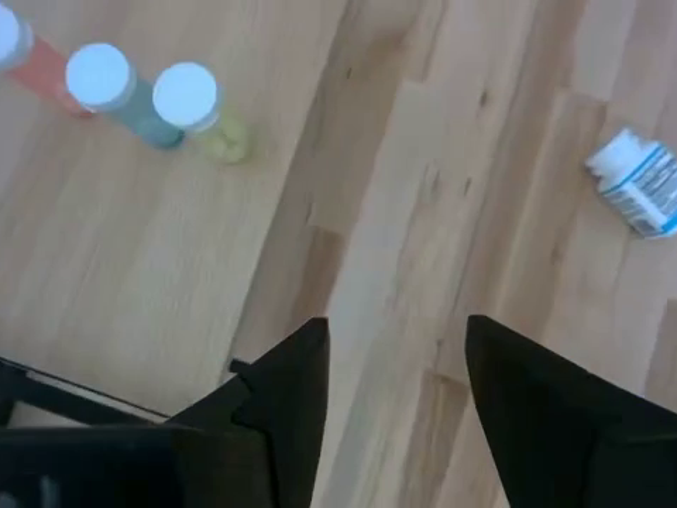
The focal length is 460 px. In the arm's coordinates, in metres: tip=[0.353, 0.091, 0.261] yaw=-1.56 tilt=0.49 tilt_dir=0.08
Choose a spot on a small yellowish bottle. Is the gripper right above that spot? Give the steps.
Small yellowish bottle: at (186, 89)
Where the gripper would land: (381, 327)
Error right in the image ≈ -0.080 m
Error up in the image ≈ 0.096 m
Image right, in the arm's axes = (cos(yaw), sin(yaw)) = (cos(-1.56), sin(-1.56)) = (0.011, -1.000)
Image up, in the arm's axes = (-sin(yaw), cos(yaw)) = (1.000, 0.011)
Move = error right × image right + error up × image up = -0.080 × (0.011, -1.000) + 0.096 × (1.000, 0.011) = (0.095, 0.081) m
New position = tip + move = (0.353, 0.091) + (0.095, 0.081) = (0.448, 0.172) m
Distance to move = √(0.095² + 0.081²) = 0.125 m
Lined up (within 0.02 m)? 0.125 ≥ 0.02, so no
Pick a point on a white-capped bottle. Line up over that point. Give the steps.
White-capped bottle: at (653, 189)
Where the gripper would land: (381, 327)
Error right in the image ≈ 0.205 m
Error up in the image ≈ 0.103 m
Image right, in the arm's axes = (cos(yaw), sin(yaw)) = (cos(-1.56), sin(-1.56)) = (0.011, -1.000)
Image up, in the arm's axes = (-sin(yaw), cos(yaw)) = (1.000, 0.011)
Move = error right × image right + error up × image up = 0.205 × (0.011, -1.000) + 0.103 × (1.000, 0.011) = (0.105, -0.204) m
New position = tip + move = (0.353, 0.091) + (0.105, -0.204) = (0.458, -0.113) m
Distance to move = √(0.105² + (-0.204)²) = 0.229 m
Lined up before moving (within 0.02 m)? 0.229 ≥ 0.02, so no
